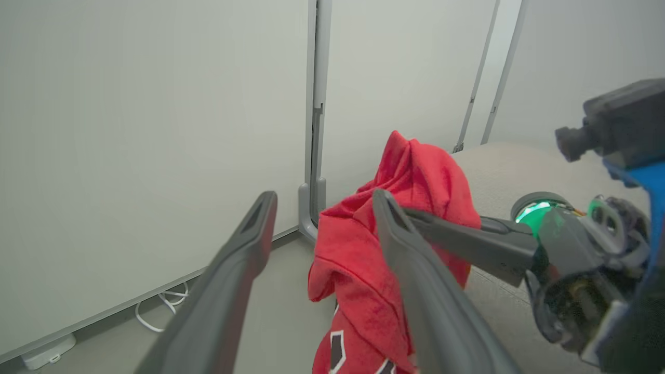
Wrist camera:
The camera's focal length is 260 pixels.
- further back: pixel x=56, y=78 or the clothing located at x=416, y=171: pixel x=56, y=78
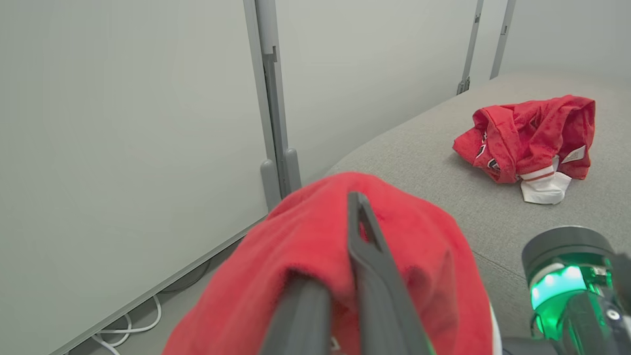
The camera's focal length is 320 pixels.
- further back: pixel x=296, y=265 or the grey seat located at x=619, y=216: the grey seat located at x=619, y=216
